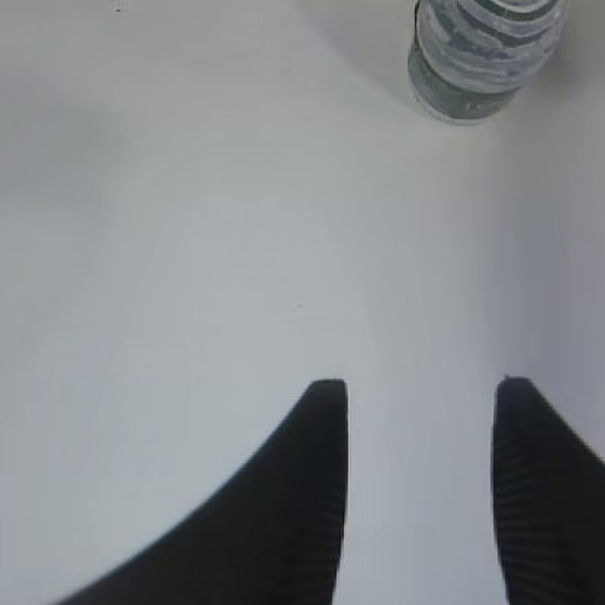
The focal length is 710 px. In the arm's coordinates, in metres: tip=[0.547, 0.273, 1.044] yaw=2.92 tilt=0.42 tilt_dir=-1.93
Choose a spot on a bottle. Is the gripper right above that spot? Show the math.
Bottle: pixel (492, 6)
Spot straight below the gripper: (385, 331)
Error right in the image ≈ 0.033 m
Error up in the image ≈ 0.125 m
Image right, in the arm's axes = (cos(yaw), sin(yaw)) = (cos(2.92), sin(2.92)) = (-0.976, 0.220)
Image up, in the arm's axes = (-sin(yaw), cos(yaw)) = (-0.220, -0.976)
Move = error right · image right + error up · image up = 0.033 · (-0.976, 0.220) + 0.125 · (-0.220, -0.976) = (-0.060, -0.115) m
Goal = tip + move = (0.547, 0.273) + (-0.060, -0.115) = (0.487, 0.158) m
Length of the move = √((-0.060)² + (-0.115)²) = 0.130 m
Lined up (within 0.02 m)? 0.130 ≥ 0.02, so no
